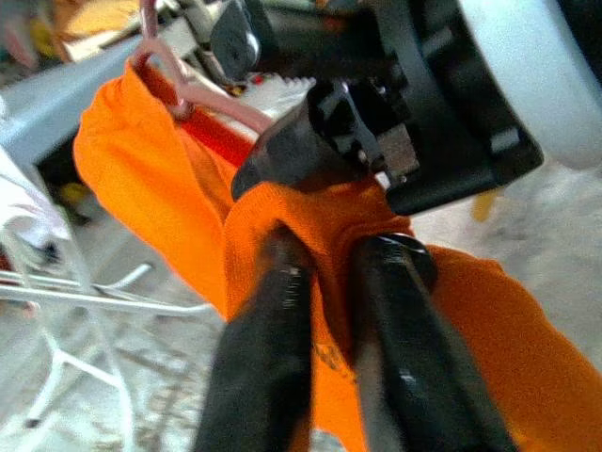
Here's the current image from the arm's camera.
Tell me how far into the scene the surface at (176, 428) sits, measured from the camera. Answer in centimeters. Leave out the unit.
86.8
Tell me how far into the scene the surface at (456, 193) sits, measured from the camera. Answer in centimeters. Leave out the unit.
10.0
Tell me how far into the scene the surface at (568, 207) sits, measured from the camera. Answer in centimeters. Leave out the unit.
91.4
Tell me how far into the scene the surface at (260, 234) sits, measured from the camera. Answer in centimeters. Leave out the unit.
9.5
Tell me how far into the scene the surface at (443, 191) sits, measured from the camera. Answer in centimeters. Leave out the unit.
10.1
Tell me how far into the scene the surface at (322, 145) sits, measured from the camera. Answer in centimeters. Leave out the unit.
11.5
